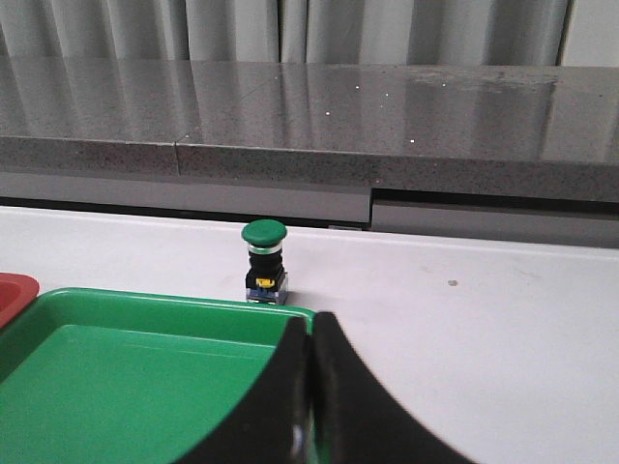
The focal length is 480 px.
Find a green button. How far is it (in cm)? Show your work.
Location: (265, 232)
Endpoints: (242, 233), (286, 233)
Size in the image = 286 - 242 = 44 px
True size ≈ 3.7 cm
Distance from the camera = focal length * true size / size in the image = 480 * 3.7 / 44 = 40.4 cm
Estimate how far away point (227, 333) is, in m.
0.387
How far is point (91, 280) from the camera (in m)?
0.474
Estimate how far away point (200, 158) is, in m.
0.542
